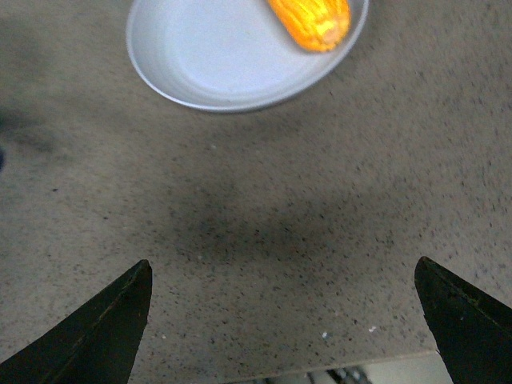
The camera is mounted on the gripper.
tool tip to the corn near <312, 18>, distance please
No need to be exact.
22 cm.
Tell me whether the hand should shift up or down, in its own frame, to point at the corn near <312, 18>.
Up.
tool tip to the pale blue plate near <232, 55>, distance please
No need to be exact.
25 cm.
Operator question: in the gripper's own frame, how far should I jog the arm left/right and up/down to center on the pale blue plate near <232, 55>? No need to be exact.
3 cm left; 3 cm up.
